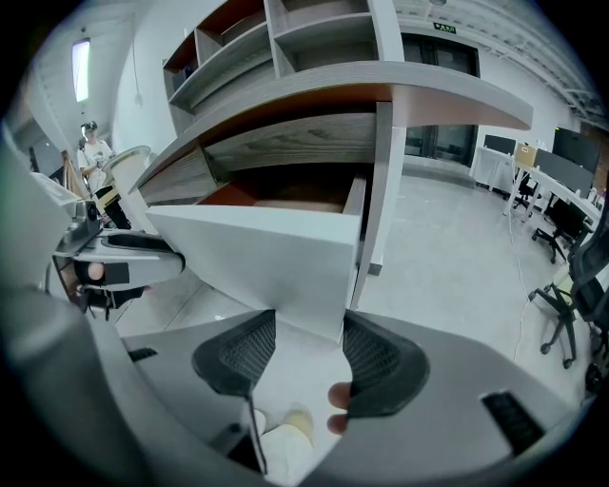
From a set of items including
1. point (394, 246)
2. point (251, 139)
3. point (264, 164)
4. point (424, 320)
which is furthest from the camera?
point (394, 246)

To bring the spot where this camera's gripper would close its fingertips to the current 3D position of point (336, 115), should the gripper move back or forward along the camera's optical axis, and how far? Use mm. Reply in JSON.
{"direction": "back", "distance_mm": 20}

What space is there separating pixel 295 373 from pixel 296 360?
50 millimetres

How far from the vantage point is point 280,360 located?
1.630ft

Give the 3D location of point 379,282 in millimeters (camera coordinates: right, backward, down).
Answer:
(386, -715, 218)

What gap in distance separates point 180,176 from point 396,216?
1418 mm

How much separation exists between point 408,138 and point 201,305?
11.967ft

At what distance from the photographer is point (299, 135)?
11.1cm

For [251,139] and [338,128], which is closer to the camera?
[338,128]

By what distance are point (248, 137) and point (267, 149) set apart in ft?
0.078

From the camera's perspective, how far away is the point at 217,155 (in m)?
0.153

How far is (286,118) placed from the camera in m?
0.100

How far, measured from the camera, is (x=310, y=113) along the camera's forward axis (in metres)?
0.092

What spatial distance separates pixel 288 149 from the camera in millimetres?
128

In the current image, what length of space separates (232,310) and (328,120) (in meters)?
0.859

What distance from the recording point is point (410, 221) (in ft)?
3.574

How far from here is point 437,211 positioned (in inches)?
45.56

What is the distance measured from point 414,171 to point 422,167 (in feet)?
0.764

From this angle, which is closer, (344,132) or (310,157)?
(344,132)

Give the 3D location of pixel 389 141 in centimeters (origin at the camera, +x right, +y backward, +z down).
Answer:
(5.8, -8.1, -7.1)

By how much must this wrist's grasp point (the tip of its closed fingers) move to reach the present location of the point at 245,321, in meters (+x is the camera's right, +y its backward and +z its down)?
(-0.033, 0.025, -0.002)

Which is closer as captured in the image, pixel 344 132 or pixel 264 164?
pixel 344 132

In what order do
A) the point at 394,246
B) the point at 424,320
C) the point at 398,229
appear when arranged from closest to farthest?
the point at 424,320
the point at 394,246
the point at 398,229

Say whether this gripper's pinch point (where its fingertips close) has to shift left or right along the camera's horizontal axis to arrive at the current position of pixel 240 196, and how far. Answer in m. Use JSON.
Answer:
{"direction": "left", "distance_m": 0.091}

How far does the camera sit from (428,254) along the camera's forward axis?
0.793 meters

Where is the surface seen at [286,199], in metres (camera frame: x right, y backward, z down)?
(-0.029, -0.195, -0.061)

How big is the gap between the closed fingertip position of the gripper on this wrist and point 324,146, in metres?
0.141
